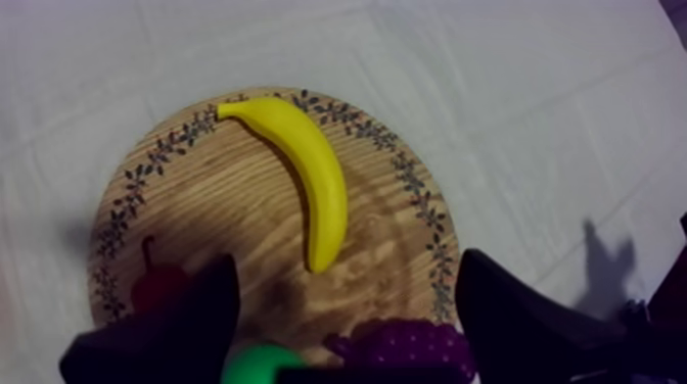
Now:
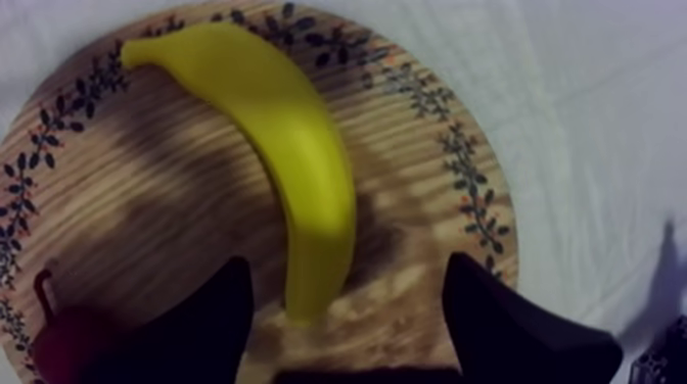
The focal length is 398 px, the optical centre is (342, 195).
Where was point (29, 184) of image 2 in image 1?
[142, 184]
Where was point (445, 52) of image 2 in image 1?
[391, 115]
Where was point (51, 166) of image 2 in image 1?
[160, 174]
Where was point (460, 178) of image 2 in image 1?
[407, 184]
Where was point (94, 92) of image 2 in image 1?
[194, 132]
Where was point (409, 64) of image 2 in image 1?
[370, 121]
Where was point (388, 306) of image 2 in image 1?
[374, 270]
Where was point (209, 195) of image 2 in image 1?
[260, 196]
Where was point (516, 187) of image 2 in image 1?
[446, 191]
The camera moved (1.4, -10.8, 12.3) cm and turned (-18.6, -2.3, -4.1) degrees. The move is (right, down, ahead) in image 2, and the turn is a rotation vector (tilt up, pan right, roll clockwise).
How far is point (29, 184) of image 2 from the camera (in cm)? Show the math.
Same point in image 1: (142, 184)
Lens distortion: too large to triangulate
Estimated depth ≈ 15.5 cm
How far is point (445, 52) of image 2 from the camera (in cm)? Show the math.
Same point in image 1: (391, 115)
Lens distortion: too large to triangulate
Estimated depth ≈ 20.2 cm
